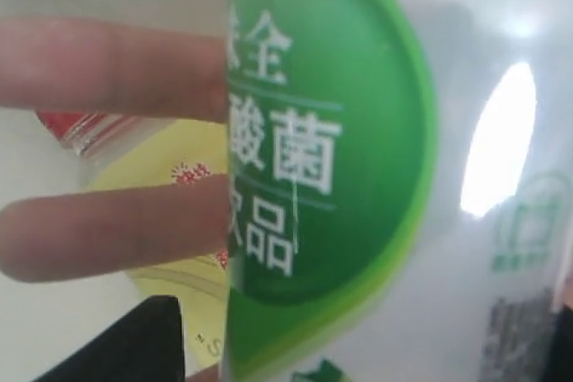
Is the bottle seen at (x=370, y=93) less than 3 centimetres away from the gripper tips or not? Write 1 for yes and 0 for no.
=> 0
